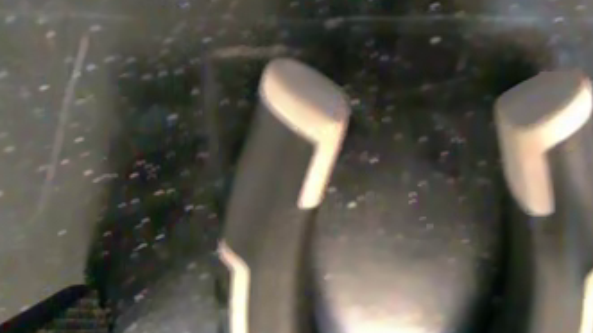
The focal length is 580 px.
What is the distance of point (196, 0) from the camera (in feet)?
0.27

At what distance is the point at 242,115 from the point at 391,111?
2.2cm

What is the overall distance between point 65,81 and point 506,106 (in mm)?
64

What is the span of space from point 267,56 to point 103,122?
27 millimetres

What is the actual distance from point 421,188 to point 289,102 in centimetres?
3.0

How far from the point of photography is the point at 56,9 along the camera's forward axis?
0.09m

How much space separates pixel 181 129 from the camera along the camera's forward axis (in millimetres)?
90

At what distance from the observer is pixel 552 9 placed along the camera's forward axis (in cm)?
7.9

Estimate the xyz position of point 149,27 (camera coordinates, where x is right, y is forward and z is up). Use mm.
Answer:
(-21, 85, 20)

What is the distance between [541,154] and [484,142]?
0.053ft

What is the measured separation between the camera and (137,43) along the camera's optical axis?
8.6 centimetres

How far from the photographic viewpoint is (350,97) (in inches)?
3.40

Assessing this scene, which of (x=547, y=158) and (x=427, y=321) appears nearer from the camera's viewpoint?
(x=547, y=158)

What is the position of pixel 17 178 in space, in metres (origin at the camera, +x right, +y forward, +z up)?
(-0.042, 0.096, -0.001)

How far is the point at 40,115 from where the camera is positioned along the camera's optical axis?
91 millimetres

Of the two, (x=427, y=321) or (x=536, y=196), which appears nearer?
(x=536, y=196)

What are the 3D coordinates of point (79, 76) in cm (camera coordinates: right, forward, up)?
(-3.1, 8.9, 1.4)

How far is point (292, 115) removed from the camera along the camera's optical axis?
0.07m

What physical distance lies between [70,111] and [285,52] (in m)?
0.03

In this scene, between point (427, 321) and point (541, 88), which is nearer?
point (541, 88)

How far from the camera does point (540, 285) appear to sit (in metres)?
0.08
